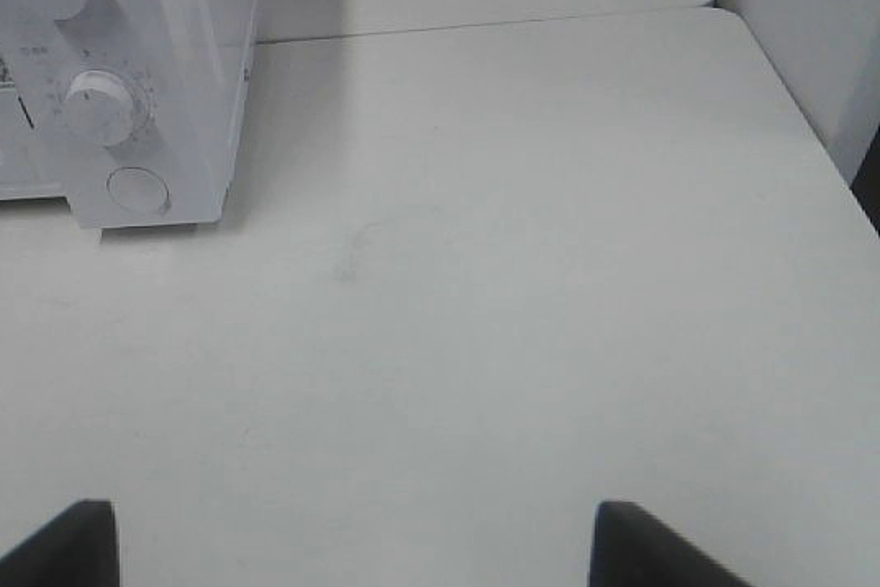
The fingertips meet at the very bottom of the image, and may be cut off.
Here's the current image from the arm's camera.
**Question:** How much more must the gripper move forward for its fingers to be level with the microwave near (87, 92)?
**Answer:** 353 millimeters.

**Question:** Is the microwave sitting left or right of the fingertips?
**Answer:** Left.

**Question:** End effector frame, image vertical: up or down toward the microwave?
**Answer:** Up.

